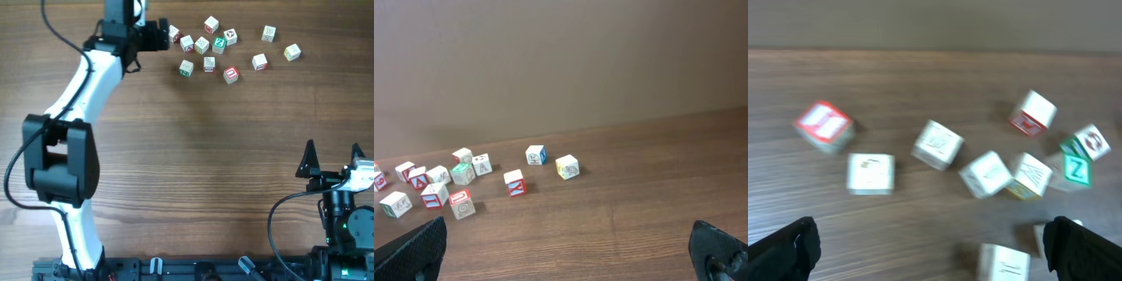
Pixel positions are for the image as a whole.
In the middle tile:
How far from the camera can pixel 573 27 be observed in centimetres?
53.7

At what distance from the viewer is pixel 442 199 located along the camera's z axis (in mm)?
432

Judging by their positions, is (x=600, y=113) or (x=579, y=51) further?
(x=600, y=113)

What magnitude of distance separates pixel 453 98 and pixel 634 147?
0.430m

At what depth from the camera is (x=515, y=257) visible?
0.318 meters

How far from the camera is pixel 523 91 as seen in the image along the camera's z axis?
598mm

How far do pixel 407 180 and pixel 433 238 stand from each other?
1.701 feet

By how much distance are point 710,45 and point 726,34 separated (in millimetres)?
39

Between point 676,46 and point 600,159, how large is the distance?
31.2cm

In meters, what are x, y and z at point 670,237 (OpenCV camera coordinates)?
(0.135, 0.120, 0.307)

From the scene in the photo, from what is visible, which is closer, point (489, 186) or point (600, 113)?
point (489, 186)

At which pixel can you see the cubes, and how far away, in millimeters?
[462,205], 396 millimeters

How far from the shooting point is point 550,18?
0.528 metres

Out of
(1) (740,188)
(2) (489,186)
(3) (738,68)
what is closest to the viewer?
(1) (740,188)

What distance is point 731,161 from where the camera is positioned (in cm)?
42.9

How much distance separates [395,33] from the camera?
53.6 centimetres

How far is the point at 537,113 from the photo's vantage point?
0.624m

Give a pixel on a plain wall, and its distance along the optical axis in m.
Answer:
[555, 55], 0.562 m

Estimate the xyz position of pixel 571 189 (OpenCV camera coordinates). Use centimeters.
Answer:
(1.7, 8.2, 42.7)
